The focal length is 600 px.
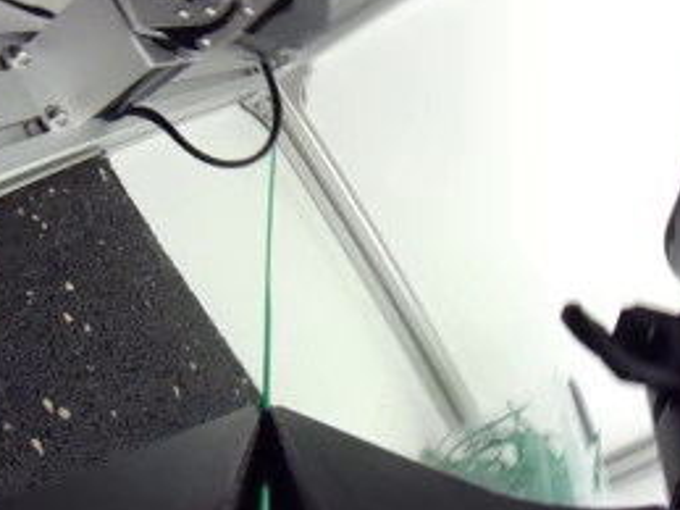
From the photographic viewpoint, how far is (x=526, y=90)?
2.155ft

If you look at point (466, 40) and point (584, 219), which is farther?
point (584, 219)

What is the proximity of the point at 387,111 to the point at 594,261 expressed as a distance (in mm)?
322

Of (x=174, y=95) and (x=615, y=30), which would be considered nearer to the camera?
(x=174, y=95)

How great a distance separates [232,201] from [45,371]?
29.0cm

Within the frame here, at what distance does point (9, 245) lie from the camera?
24.3cm

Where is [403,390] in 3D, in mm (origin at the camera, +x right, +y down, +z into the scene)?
(74, 155, 673)

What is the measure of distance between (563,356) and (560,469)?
330 mm

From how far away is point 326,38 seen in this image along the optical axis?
63.3 cm

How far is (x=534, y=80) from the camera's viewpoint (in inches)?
25.59

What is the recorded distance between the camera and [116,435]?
0.25 metres

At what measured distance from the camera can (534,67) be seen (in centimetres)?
64.5

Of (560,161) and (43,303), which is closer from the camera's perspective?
(43,303)

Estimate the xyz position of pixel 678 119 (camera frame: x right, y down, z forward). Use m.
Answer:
(0.419, -0.164, 0.636)

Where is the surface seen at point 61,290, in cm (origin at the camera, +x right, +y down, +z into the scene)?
(-13.2, 1.7, 26.3)

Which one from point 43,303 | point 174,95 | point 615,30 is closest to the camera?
point 43,303

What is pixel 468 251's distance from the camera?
0.73 metres

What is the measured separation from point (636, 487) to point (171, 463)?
0.89 meters

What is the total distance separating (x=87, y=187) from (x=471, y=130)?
0.49 m

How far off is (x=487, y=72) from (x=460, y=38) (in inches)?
1.94

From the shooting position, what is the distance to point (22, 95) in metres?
0.26

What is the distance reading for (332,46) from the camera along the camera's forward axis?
0.64 meters

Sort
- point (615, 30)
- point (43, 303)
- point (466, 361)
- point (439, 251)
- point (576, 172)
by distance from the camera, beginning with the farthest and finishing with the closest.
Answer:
point (466, 361) > point (439, 251) > point (576, 172) > point (615, 30) > point (43, 303)
